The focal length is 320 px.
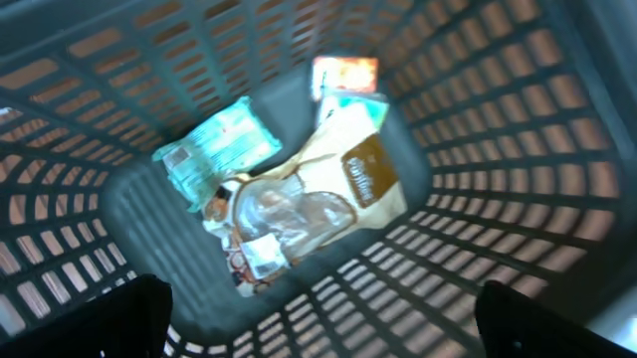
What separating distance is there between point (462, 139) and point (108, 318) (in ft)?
1.129

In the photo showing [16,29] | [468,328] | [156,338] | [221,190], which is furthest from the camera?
[221,190]

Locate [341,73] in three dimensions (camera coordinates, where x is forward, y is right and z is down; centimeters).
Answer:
(37.6, 2.4, -12.4)

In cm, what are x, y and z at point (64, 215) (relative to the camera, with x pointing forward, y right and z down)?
(26.9, -21.6, 3.0)

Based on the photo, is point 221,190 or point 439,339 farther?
point 221,190

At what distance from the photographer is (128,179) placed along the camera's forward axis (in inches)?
13.73

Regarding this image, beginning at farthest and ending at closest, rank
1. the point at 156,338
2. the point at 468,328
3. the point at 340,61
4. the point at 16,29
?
1. the point at 340,61
2. the point at 468,328
3. the point at 16,29
4. the point at 156,338

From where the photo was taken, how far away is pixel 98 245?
298 millimetres

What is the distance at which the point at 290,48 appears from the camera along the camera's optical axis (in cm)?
30.3

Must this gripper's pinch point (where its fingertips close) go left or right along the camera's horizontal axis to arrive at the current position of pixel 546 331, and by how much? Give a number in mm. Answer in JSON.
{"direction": "right", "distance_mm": 48}

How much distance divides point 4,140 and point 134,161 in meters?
0.145

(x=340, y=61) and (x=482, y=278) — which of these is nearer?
(x=482, y=278)

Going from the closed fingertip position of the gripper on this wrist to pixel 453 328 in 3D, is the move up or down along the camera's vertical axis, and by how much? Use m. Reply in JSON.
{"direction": "down", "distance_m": 0.059}

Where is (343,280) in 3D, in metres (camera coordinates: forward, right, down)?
(0.342, 0.024, 0.107)

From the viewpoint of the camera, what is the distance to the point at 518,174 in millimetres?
291

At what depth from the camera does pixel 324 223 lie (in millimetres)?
362

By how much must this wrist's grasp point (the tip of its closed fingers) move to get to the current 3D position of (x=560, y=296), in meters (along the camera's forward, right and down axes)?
(0.092, 0.141, 0.035)

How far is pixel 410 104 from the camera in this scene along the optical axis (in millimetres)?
384

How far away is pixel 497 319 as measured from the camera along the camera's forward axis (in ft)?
0.277

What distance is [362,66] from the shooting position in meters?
0.379

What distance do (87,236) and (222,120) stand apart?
166mm

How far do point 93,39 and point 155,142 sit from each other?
184mm

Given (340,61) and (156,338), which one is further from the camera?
(340,61)

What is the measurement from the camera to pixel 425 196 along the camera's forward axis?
421 mm

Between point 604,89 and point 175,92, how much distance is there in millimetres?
308

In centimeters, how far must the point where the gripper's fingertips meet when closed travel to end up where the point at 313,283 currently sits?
29.3

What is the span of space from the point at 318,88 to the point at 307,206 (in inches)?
5.47
